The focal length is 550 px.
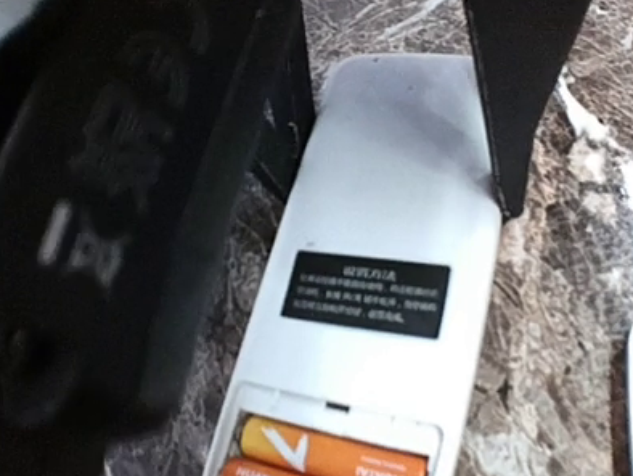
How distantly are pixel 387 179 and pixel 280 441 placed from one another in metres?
0.07

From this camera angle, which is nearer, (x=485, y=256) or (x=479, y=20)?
(x=479, y=20)

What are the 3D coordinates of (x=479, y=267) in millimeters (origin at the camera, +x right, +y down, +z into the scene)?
(36, 6, 118)

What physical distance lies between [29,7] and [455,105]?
4.97 inches

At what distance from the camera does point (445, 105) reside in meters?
0.14

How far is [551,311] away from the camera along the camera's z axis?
0.406 ft

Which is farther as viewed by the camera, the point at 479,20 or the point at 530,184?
the point at 530,184

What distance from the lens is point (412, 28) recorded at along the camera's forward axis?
17.8cm

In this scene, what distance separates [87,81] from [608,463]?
124mm

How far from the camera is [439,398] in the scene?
0.357ft

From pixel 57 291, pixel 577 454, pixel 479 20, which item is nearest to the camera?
pixel 57 291

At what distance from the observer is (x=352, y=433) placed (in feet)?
0.37

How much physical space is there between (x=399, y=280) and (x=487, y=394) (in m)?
0.03

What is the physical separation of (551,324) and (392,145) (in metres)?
0.06

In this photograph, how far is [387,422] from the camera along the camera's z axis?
11.0 centimetres

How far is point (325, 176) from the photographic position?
0.457 ft

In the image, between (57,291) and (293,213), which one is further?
(293,213)

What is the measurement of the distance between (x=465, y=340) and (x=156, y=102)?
9.4 cm

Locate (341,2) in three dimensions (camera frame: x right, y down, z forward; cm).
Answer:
(0.9, -8.8, 19.5)

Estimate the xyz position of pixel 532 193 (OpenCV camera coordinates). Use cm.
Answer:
(5.7, -1.2, 13.8)

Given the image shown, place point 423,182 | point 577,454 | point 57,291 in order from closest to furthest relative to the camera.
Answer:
point 57,291 < point 577,454 < point 423,182

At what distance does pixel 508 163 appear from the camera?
10.7 centimetres

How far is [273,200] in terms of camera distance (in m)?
0.16
